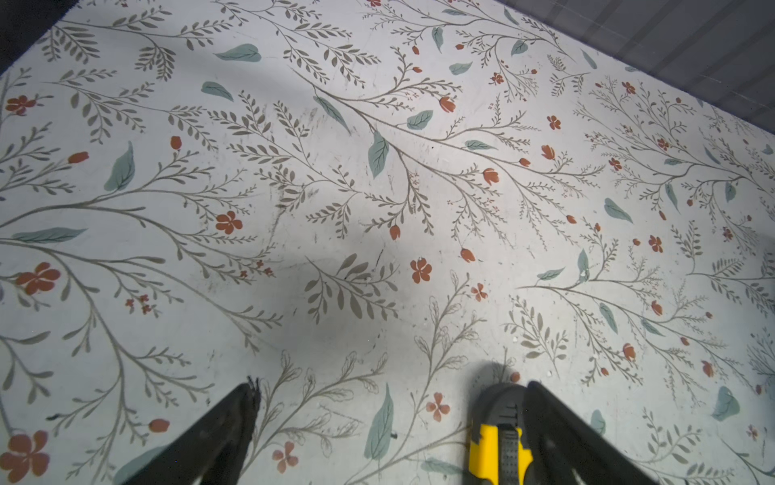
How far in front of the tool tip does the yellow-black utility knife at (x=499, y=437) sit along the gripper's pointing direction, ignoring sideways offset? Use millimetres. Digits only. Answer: 28
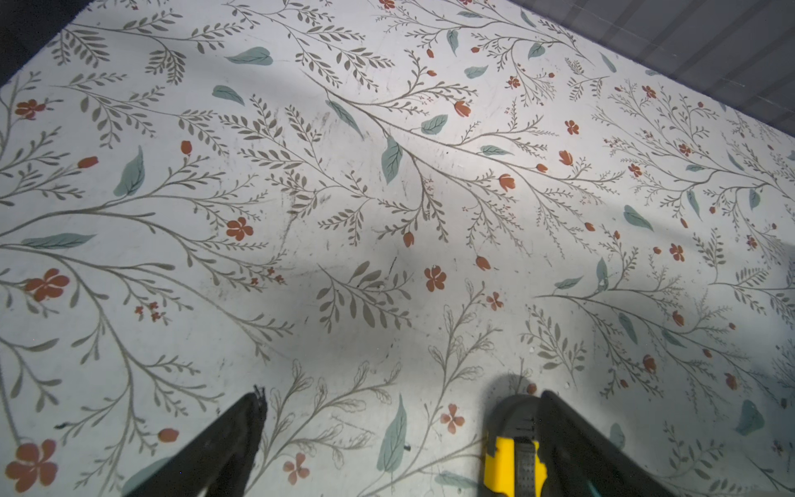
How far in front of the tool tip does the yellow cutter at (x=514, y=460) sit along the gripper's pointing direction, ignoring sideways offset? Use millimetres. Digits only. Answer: 25
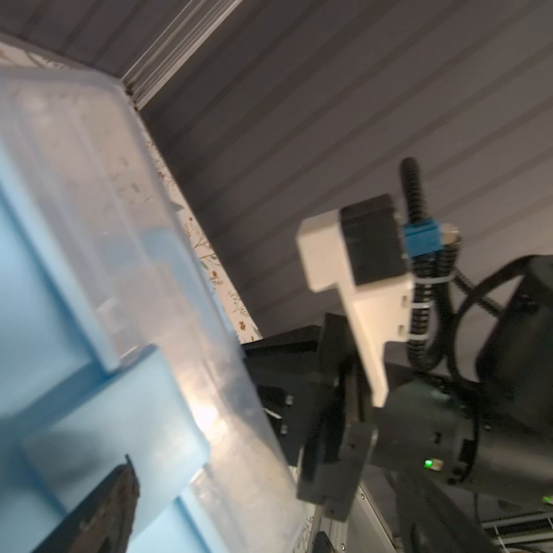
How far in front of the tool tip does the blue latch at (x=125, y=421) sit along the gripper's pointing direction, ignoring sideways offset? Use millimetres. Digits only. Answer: 17
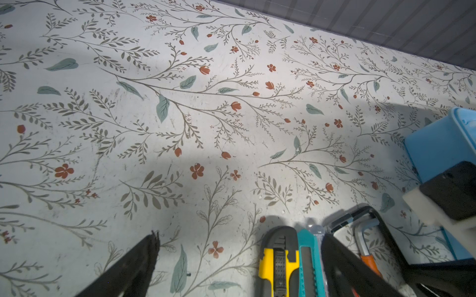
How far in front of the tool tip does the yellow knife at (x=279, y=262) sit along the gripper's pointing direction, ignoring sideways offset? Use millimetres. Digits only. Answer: 36
